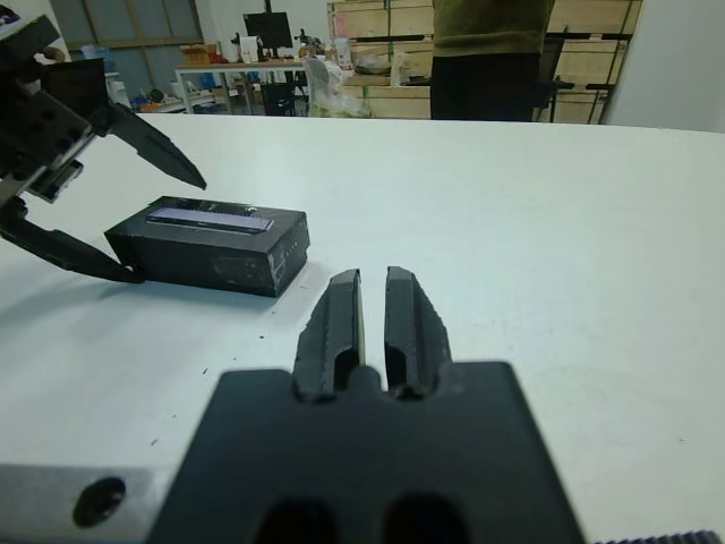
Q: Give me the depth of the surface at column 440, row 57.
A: 43.8 inches
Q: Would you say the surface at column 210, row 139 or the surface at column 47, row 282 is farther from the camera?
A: The surface at column 210, row 139
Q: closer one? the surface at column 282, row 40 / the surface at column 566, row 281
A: The surface at column 566, row 281
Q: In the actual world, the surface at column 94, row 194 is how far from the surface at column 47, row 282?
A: 7.9 inches
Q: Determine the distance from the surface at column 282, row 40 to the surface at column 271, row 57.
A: 7.3 inches
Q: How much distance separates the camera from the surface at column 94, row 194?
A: 15.0 inches
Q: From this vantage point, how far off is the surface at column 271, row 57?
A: 126.7 inches
